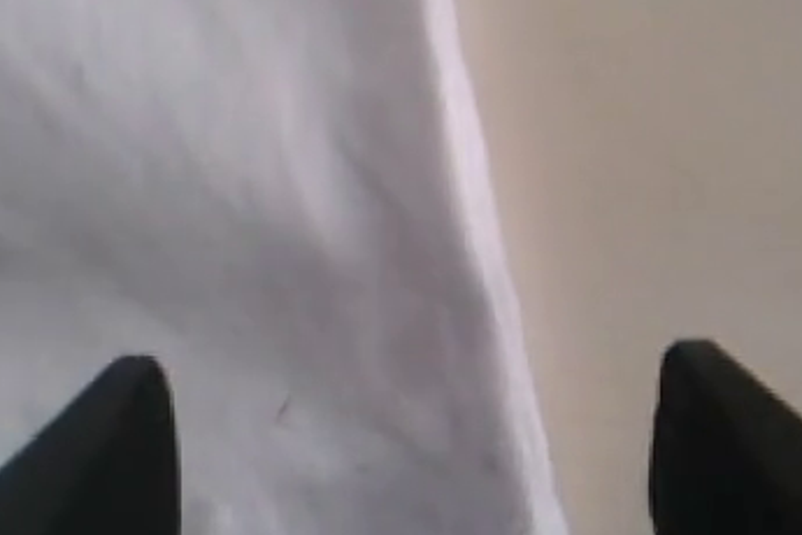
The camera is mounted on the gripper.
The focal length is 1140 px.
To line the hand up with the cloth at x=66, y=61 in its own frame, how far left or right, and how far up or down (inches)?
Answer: left by 1.7, then up by 1.2
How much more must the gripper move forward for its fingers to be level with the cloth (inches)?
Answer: 1.5
